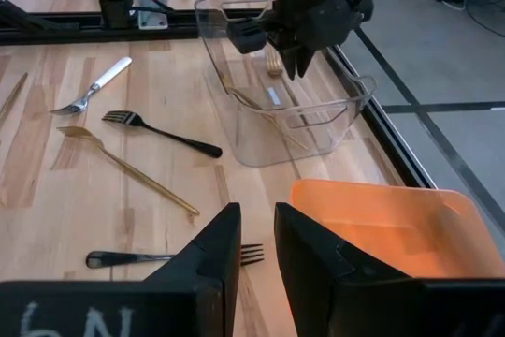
1. After the gripper moves 20 centimetres in its pointing direction, are the fingertips short of the point level with the silver fork seen at (75, 108)? (Y/N)
Y
2. From the camera's view, does the silver fork seen at (75, 108) sit left or right of the gripper?
left
3. From the camera's view, to reach the silver fork seen at (75, 108), which way must the orange bin seen at (416, 226) travel horizontally?
left
